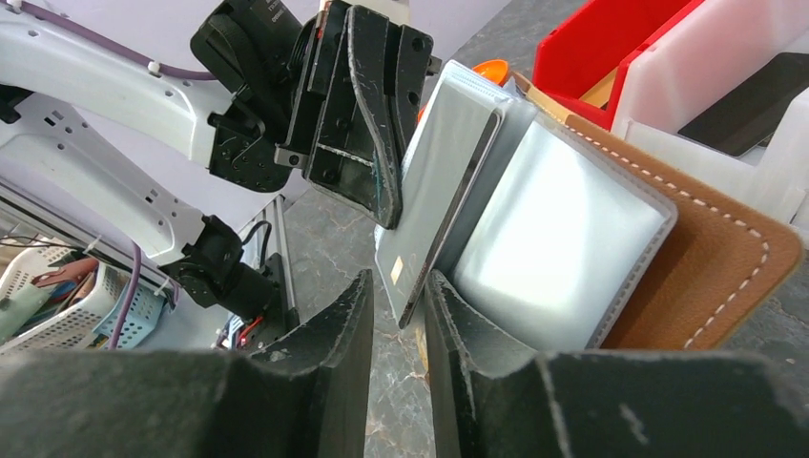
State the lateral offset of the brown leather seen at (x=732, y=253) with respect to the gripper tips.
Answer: 6.9 cm to the right.
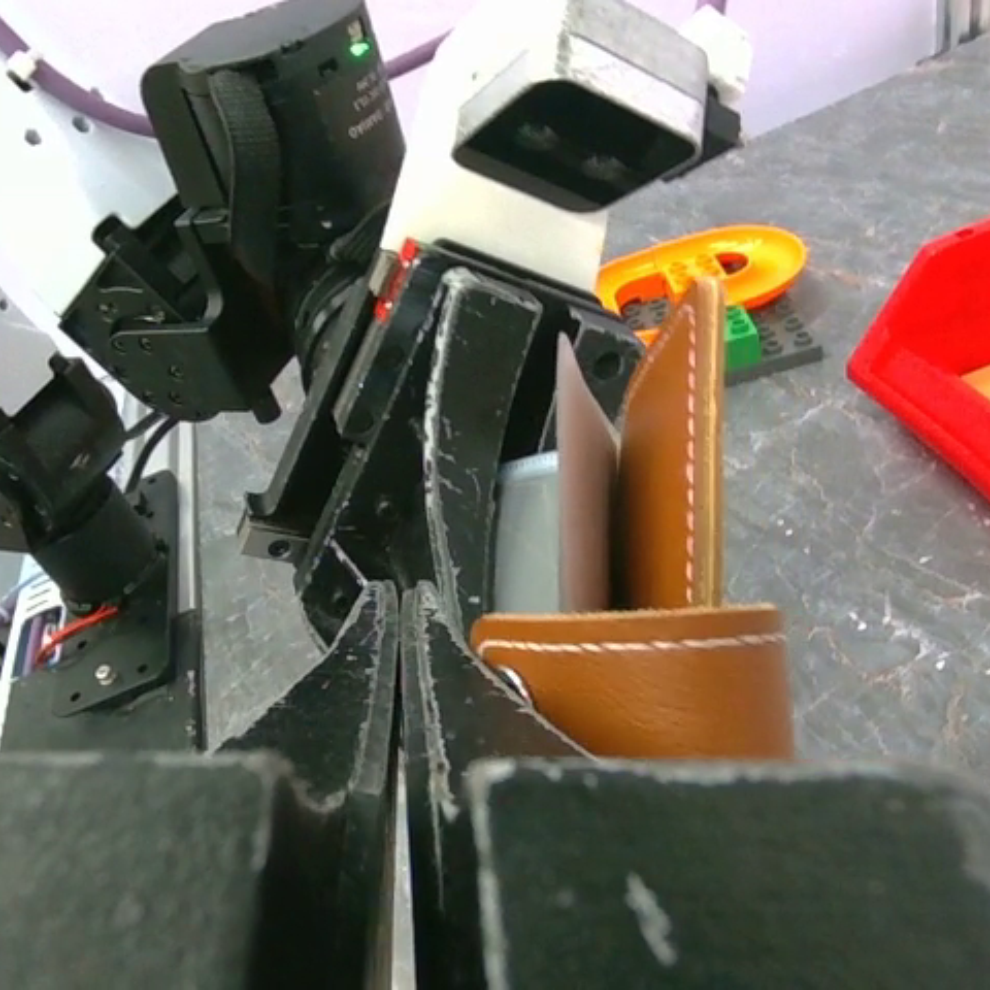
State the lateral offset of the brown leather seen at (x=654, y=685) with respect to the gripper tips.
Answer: 3.2 cm to the right.
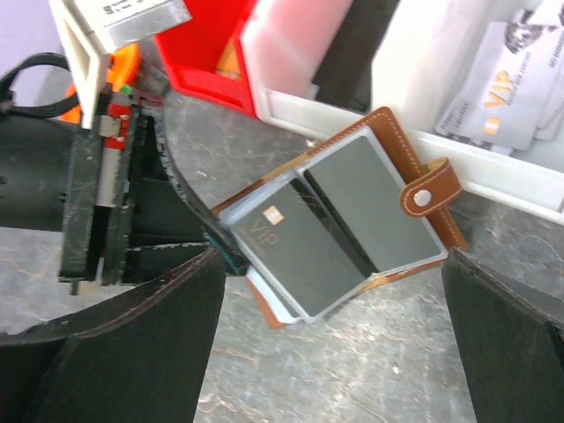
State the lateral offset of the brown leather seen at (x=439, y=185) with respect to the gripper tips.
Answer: 5.7 cm to the right.
